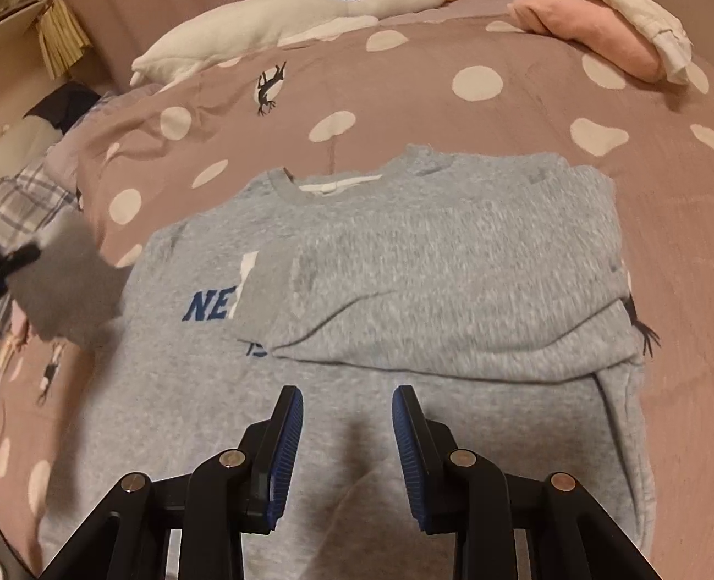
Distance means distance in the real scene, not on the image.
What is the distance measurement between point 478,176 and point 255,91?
435 millimetres

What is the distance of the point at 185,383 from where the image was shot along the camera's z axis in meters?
0.213

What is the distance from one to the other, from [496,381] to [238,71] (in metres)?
0.632

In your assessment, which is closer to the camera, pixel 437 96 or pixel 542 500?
pixel 542 500

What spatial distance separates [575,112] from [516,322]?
30.0 centimetres

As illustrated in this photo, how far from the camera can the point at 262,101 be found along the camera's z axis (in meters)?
0.477

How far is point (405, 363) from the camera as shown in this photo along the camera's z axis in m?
0.168

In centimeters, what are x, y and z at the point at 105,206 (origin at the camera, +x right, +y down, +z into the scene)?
(-46.2, -16.2, 48.5)

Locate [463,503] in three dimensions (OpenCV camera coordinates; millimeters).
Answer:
(25, 48, 63)

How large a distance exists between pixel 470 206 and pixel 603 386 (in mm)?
151

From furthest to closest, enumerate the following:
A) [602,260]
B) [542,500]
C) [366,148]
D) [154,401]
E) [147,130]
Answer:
[147,130]
[366,148]
[154,401]
[602,260]
[542,500]

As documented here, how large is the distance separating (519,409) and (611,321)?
0.063m

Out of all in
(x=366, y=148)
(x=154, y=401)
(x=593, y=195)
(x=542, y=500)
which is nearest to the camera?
(x=542, y=500)

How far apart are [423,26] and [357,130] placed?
270 mm

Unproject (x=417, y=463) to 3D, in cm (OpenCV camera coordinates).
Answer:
(1.6, 4.4, 7.6)

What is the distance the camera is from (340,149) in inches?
14.34

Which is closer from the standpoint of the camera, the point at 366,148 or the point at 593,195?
the point at 593,195

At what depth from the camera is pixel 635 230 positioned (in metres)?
0.177

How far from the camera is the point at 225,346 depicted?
0.739 feet

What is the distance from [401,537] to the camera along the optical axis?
0.383ft

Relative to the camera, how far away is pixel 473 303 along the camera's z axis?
0.557 feet

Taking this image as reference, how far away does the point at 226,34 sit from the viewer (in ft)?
1.680

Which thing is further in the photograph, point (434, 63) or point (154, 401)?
point (434, 63)
